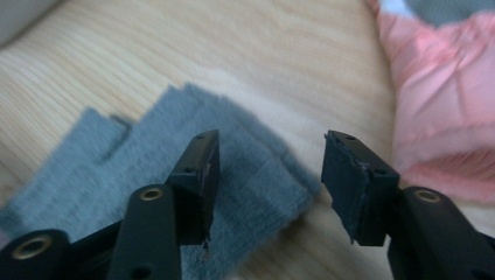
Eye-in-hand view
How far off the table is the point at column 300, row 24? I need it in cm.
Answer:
It's 0.0cm up.
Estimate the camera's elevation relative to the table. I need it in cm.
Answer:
It's 12.1cm up.
